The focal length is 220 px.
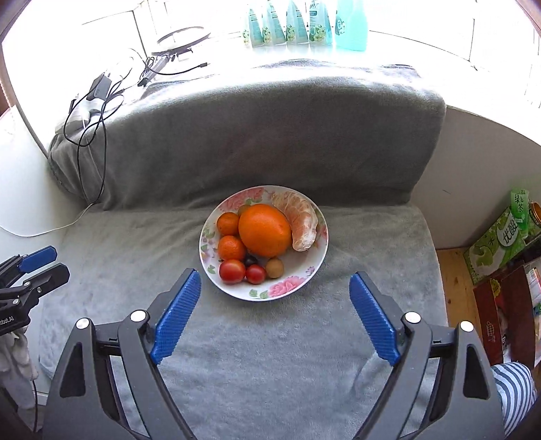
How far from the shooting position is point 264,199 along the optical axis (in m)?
0.338

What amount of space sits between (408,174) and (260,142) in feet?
0.757

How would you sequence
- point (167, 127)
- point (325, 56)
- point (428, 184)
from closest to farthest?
point (167, 127)
point (428, 184)
point (325, 56)

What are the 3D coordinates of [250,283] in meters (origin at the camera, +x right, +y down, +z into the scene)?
(-0.026, 0.081, 0.267)

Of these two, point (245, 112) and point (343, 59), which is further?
point (343, 59)

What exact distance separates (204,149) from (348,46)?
0.437 m

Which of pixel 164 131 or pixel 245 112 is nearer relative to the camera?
pixel 245 112

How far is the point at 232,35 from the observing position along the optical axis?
2.230ft

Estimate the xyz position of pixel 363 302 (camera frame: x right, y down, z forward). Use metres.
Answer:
(0.044, 0.039, 0.090)

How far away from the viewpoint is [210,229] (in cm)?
31.2

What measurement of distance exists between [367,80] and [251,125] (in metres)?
0.164

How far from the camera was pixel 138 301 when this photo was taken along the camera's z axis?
0.282m

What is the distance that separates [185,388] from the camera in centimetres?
20.0

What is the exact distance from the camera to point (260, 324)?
249 mm

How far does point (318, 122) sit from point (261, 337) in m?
0.277

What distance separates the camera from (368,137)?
0.249 metres

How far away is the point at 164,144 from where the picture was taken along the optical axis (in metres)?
0.291

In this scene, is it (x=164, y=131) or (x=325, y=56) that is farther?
(x=325, y=56)

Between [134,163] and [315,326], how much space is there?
15.45 inches

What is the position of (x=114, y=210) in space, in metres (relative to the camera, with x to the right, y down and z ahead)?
(-0.378, -0.021, 0.421)

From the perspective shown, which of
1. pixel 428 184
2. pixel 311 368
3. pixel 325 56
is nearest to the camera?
pixel 311 368

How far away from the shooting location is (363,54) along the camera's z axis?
1.145 feet

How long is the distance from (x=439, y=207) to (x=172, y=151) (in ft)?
1.754
